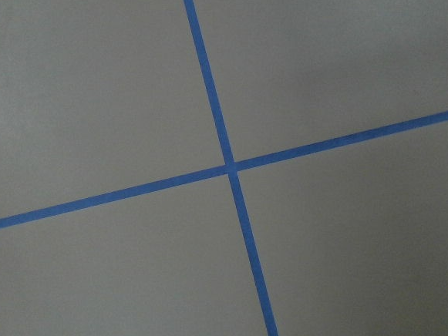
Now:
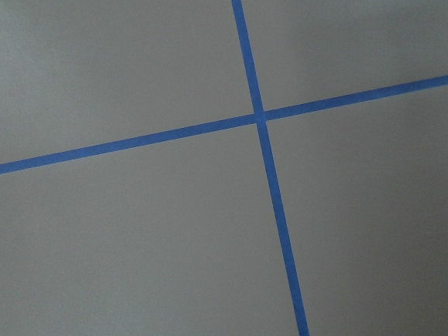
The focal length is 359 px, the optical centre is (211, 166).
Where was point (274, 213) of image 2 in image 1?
[249, 263]
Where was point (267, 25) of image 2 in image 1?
[234, 78]
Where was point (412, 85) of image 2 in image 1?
[378, 131]
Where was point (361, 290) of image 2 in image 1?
out of view
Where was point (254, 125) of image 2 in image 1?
[226, 176]
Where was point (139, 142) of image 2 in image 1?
[113, 198]
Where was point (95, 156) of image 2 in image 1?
[69, 212]
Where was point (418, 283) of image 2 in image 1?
[396, 329]
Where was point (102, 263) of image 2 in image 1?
[79, 321]
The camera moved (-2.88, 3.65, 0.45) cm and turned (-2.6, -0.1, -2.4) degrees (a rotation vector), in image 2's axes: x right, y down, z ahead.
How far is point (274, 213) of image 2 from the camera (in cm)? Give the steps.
In image 1: (249, 263)
Lens distortion: small
Without the rotation = (249, 263) rotated by (2.6, 0.1, 2.4) degrees = (245, 247)
Shift in y = 247 - 213 = 34 px
Pixels from centre = 247 - 166 = 81 px
Depth = (focal length × move down - pixels from centre × move ahead) / shift = (359 × 3.65 - 81 × 0.45) / 34 = (1310.35 - 36.45) / 34 = 1273.9 / 34 = 37.5 cm
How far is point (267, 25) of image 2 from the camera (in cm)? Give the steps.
In image 1: (234, 78)
Lens distortion: small
Without the rotation = (234, 78) rotated by (2.6, 0.1, 2.4) degrees = (239, 62)
Shift in y = 62 - 25 = 37 px
Pixels from centre = 62 - 166 = -104 px
Depth = (focal length × move down - pixels from centre × move ahead) / shift = (359 × 3.65 - (-104) × 0.45) / 37 = (1310.35 - (-46.8)) / 37 = 1357.15 / 37 = 36.7 cm
